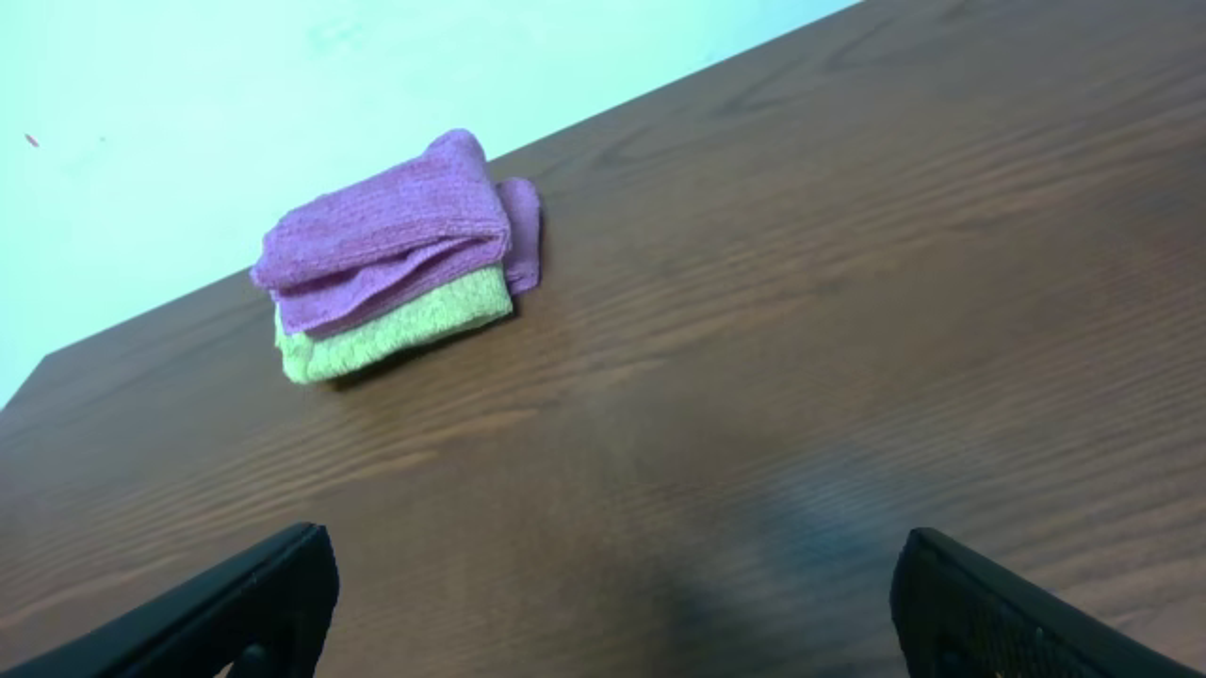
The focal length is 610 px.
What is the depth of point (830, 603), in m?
0.214
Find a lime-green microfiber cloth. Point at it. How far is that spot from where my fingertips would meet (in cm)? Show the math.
Where the fingertips would meet: at (602, 556), depth: about 9.5 cm
Lime-green microfiber cloth: at (466, 302), depth: about 37.6 cm
Forward = object depth - fingertip depth = 37.6 - 9.5 = 28.1 cm
Right of the fingertips: about -8.6 cm
Down from the fingertips: about -5.7 cm
Total distance = sqrt(forward^2 + right^2 + down^2) = sqrt(28.1^2 + (-8.6)^2 + (-5.7)^2) = 29.9 cm
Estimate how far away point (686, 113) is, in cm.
52.7
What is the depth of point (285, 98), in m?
0.538
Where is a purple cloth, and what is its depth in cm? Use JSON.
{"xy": [396, 234], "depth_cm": 35.4}
